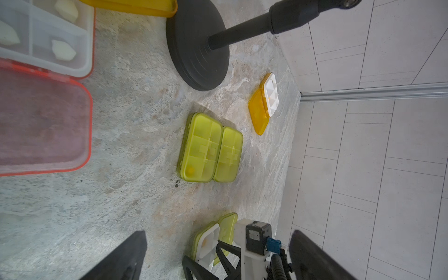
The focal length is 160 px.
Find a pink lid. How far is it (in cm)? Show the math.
Location: (45, 103)
Edge pixels: (46, 73), (46, 172)
Apparent span = 172 - 73 = 99 px
True span ≈ 7.2 cm
Distance = focal length × true span / apparent span = 160 × 7.2 / 99 = 11.6 cm
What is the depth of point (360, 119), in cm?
57.6
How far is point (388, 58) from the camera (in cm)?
42.7
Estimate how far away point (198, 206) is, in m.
0.270
